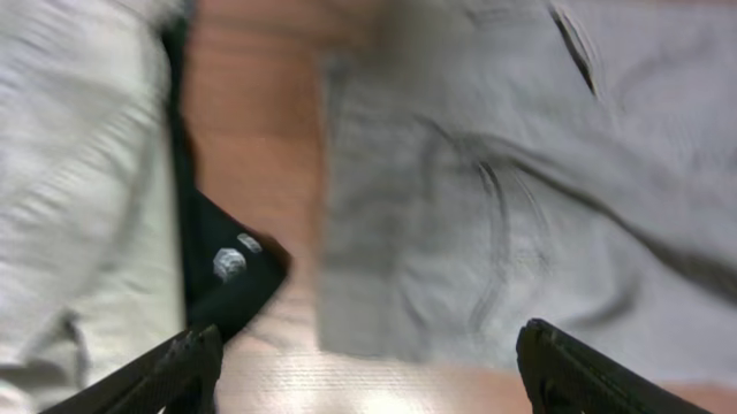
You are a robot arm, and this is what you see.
Sideways distance, fingertips to the grey cloth at pixel (x=533, y=201)?

Right: 102 millimetres

the depth at the grey cloth at pixel (x=533, y=201)?

234 millimetres

